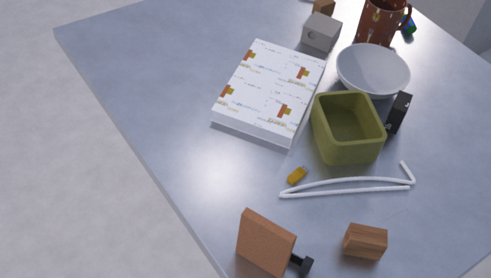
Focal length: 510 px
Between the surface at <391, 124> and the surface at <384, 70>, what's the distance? 16.1 cm.
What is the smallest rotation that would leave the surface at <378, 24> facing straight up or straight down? 89 deg.
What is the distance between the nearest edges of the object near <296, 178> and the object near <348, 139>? 3.7 cm.
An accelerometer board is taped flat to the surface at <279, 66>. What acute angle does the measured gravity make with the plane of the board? 90 deg.
